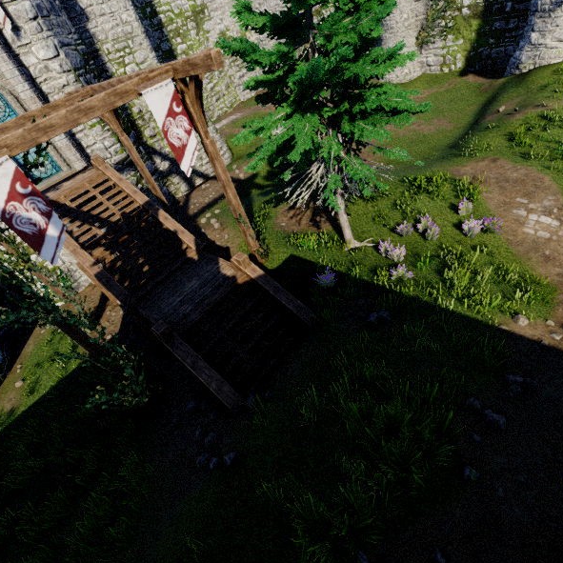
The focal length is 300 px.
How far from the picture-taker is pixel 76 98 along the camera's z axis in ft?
35.4

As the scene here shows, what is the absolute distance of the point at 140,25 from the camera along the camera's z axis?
1718 centimetres

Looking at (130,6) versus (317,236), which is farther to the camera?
(130,6)

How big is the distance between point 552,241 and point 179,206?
17137 millimetres

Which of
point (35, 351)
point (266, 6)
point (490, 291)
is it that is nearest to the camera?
point (490, 291)

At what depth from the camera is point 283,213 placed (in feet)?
46.4

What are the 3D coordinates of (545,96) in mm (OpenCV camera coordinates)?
(12370, -8695, 14264)

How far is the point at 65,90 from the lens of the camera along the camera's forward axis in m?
13.2

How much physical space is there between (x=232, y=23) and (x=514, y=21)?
23.6 metres

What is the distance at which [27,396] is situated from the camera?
11875mm

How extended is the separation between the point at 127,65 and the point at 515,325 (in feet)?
72.9

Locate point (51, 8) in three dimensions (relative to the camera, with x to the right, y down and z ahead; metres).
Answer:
(-9.94, -11.85, 12.81)

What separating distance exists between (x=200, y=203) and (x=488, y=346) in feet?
50.3

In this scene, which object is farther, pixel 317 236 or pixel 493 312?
pixel 317 236

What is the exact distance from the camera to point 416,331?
7.48m

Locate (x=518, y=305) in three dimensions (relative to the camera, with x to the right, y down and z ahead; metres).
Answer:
(6.22, 0.61, 8.09)

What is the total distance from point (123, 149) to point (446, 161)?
1595cm

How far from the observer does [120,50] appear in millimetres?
16783

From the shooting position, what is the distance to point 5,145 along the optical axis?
18.3 ft

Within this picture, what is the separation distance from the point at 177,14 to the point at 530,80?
2681cm

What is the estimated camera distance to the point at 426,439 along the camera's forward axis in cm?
514

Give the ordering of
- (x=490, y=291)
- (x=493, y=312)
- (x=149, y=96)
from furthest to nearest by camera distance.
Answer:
(x=490, y=291)
(x=493, y=312)
(x=149, y=96)

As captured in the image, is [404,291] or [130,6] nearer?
[404,291]
